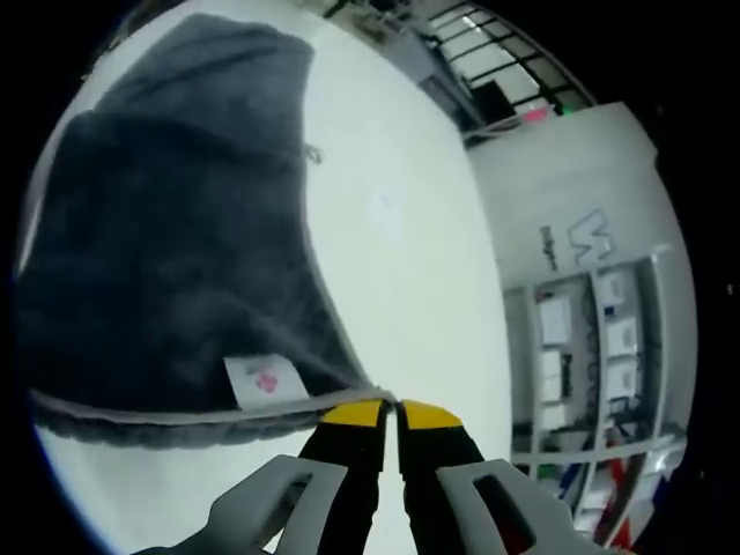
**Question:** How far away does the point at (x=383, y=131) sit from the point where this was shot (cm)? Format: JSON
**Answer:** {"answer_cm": 45.2}

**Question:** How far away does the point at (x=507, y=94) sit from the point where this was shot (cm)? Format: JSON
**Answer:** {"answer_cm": 260.0}

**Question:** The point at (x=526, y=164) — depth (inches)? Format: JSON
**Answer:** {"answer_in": 82.0}

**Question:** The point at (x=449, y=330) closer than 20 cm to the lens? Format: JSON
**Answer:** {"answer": false}

